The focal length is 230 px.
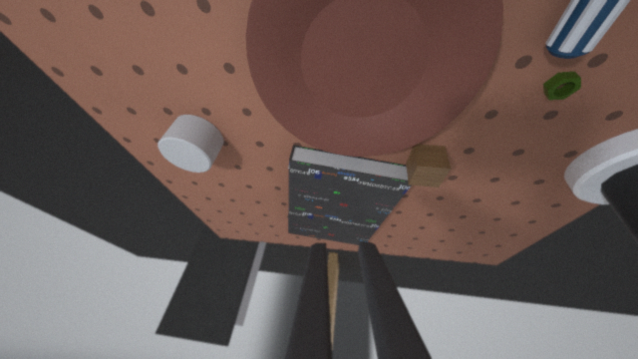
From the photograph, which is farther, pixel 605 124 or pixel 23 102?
pixel 23 102

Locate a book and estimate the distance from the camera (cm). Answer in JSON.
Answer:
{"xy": [341, 194], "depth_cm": 27.2}

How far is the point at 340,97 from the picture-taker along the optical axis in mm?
189

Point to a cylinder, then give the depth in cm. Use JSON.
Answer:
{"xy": [191, 144], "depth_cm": 21.4}

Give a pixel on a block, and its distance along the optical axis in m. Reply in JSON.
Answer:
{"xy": [428, 166], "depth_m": 0.206}

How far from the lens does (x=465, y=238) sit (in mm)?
366

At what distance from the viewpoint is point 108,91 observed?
8.73 inches

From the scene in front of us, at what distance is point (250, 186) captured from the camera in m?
0.327

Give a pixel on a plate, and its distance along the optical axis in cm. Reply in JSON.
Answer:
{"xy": [370, 67], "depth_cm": 16.6}

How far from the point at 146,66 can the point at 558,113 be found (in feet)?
1.103

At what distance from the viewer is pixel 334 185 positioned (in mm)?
259

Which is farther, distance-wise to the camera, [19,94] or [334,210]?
[19,94]

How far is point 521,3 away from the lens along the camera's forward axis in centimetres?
13.0

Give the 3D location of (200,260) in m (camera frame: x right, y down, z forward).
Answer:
(-1.052, 0.724, 2.051)

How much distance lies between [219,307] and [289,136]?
6.665ft

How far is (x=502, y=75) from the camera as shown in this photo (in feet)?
0.533

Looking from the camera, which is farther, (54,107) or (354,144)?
(54,107)

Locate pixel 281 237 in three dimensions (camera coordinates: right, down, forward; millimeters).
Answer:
(-76, 119, 468)

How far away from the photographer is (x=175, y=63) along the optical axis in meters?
0.189

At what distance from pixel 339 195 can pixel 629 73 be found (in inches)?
9.25

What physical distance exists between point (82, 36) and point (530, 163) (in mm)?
405

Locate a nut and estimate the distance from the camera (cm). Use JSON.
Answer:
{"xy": [565, 88], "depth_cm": 16.1}
